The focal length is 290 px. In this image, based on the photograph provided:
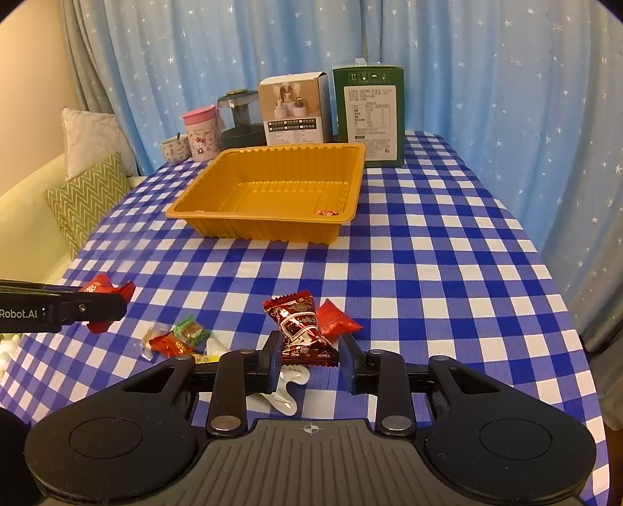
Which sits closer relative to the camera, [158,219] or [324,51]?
[158,219]

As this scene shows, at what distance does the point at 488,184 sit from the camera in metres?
0.756

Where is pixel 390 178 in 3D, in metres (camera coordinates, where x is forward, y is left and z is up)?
(0.497, -0.143, 0.165)

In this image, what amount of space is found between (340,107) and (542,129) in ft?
2.037

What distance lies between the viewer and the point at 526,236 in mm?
348

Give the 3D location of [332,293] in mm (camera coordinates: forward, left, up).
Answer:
(320, -24, -27)

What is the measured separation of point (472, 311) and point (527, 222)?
786 millimetres

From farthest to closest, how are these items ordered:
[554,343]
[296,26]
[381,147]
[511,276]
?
[296,26] > [381,147] > [511,276] > [554,343]

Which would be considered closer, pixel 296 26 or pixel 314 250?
pixel 314 250

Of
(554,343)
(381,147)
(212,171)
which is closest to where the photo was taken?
(554,343)

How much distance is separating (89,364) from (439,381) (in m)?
0.377

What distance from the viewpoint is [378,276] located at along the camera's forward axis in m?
0.331

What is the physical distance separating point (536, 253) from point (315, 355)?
14.59 inches

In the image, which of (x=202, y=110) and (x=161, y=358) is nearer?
(x=161, y=358)

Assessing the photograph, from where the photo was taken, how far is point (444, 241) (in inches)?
14.20

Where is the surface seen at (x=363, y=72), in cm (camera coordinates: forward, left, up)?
(41.2, -9.1, 33.8)

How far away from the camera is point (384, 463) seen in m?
0.045

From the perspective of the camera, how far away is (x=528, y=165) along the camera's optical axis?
0.647 m

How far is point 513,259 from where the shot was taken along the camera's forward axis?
0.318 m

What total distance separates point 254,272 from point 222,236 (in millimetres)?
100

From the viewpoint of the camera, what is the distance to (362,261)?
352 mm

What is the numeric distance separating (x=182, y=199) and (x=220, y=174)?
4.25 inches

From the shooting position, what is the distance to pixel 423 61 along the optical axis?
57.1 cm
